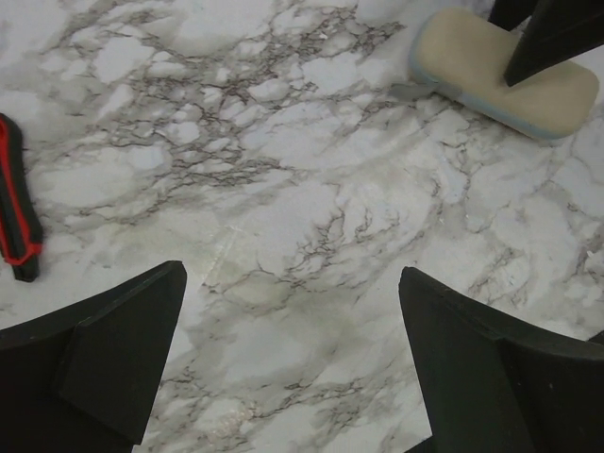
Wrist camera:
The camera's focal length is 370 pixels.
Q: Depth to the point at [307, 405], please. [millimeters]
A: I'd say 334 mm.
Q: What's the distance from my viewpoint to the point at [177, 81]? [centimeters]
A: Somewhere near 35.8 cm.
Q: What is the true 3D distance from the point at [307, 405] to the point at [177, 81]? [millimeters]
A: Just about 330 mm.
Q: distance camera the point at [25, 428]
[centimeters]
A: Depth: 6.8 cm.
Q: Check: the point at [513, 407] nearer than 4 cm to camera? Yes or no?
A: No.
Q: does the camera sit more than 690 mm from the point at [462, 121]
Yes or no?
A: No.
